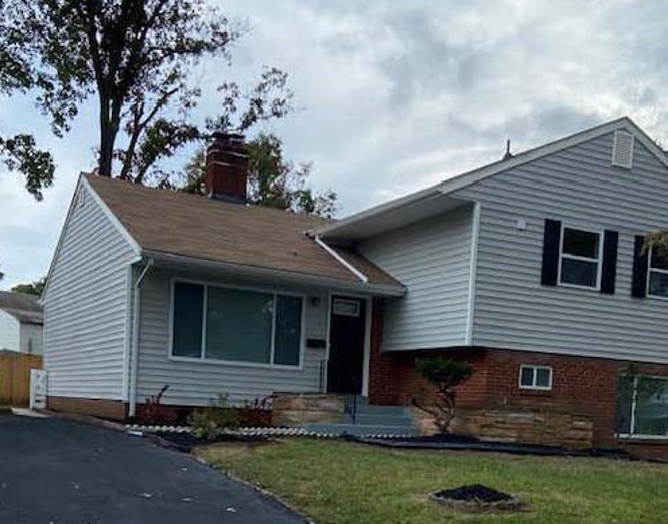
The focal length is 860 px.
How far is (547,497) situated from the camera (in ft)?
26.4

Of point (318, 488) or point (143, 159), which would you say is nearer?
point (318, 488)

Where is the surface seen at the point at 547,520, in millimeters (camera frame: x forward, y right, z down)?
(6995, 1723, 2086)

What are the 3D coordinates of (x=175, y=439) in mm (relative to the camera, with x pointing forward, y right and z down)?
(11872, -2172, 2438)

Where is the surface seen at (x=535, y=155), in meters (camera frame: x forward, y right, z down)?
(15.61, 3.67, -1.94)

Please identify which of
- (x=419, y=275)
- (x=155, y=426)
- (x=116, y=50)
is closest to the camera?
(x=155, y=426)

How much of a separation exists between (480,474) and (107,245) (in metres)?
9.45

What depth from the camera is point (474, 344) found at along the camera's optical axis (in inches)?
585

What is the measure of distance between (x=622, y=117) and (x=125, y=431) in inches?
422

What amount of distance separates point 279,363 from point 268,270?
6.59 ft

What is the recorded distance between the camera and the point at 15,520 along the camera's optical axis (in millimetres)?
6575

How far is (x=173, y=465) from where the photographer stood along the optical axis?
9.62 meters

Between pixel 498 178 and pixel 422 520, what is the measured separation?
935cm

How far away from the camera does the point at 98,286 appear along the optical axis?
16704 millimetres

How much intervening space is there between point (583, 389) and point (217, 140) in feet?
32.4

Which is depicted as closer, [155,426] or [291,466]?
[291,466]

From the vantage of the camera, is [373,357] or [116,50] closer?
[373,357]

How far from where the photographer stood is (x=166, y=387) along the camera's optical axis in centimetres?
1465

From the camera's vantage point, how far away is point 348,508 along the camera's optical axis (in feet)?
24.3

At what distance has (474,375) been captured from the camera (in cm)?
1528

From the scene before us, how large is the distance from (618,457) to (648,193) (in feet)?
17.4

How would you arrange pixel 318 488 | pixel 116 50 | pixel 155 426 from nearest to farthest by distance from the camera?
pixel 318 488 → pixel 155 426 → pixel 116 50

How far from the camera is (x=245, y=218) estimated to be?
18.3 m
